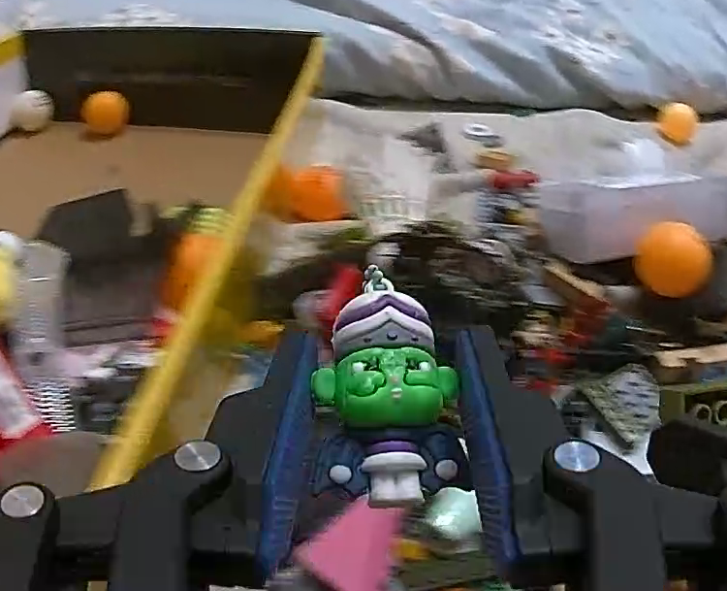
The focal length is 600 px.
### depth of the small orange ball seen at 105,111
It's roughly 0.479 m from the lens.

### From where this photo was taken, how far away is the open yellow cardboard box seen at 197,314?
About 0.193 m.

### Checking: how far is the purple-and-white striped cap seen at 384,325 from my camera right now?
About 0.119 m.

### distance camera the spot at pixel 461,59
Somewhere near 0.549 m.

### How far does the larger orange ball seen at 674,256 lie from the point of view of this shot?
The depth is 0.271 m.

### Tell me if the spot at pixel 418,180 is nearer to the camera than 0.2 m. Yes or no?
no

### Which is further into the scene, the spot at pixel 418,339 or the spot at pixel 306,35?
It's the spot at pixel 306,35.

